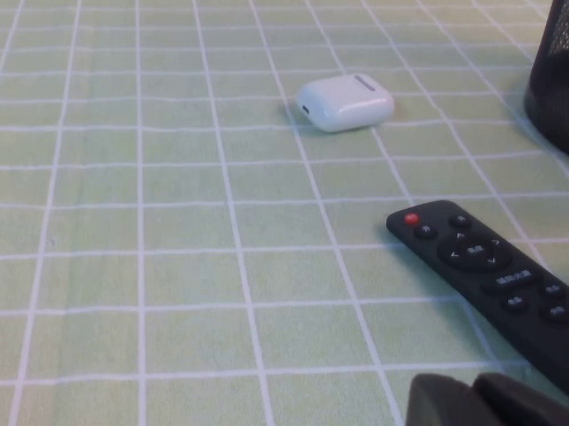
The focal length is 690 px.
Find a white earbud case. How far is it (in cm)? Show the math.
Location: (345, 100)
Opposite edges: (301, 110), (390, 94)
Size in pixels = √((390 - 301)² + (110 - 94)²) = 90 px
Actual size ≈ 5.3 cm
Distance = focal length × actual size / size in pixels = 690 × 5.3 / 90 = 40.6 cm
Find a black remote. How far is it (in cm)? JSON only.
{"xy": [494, 283], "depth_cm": 29.8}
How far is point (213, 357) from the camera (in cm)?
28.6
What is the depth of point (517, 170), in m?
0.40
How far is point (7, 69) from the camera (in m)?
0.49
